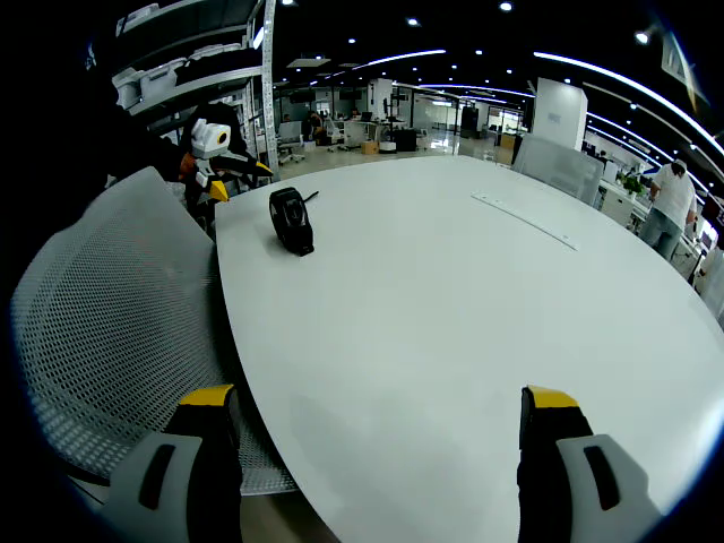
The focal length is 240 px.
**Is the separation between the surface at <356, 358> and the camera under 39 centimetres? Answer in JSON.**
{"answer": true}

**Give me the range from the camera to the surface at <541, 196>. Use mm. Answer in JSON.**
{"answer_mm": 655}

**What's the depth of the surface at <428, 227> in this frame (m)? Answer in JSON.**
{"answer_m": 0.418}

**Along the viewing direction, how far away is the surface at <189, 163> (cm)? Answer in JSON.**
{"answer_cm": 32.3}

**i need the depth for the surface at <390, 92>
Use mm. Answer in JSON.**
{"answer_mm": 4658}

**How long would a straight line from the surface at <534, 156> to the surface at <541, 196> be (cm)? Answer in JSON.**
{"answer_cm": 41.5}

